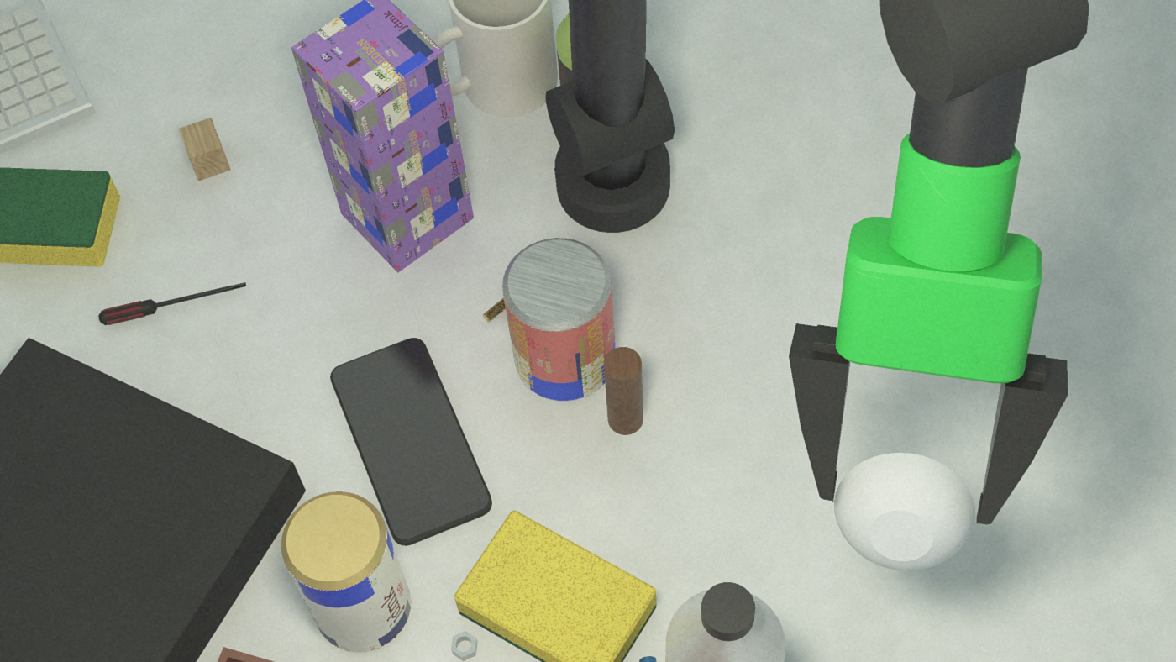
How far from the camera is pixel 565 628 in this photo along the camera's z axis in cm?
112.7

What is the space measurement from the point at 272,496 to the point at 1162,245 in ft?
2.220

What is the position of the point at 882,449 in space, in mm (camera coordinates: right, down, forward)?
(207, 83, 1215)

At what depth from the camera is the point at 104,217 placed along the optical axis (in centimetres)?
131.5

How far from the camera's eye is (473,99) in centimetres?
137.4

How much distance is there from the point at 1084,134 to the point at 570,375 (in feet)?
1.502

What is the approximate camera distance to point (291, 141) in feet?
4.497

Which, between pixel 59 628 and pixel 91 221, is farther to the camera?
pixel 91 221

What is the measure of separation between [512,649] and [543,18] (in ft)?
1.546

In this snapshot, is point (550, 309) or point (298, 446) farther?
point (298, 446)

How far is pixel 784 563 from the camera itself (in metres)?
1.176

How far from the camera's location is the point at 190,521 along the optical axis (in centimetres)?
115.8

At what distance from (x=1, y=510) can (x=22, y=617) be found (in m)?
0.082

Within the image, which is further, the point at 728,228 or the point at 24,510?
the point at 728,228

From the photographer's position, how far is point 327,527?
1071 millimetres

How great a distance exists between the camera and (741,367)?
4.109 feet

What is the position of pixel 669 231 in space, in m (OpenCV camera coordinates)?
(0.062, -0.076, 1.313)
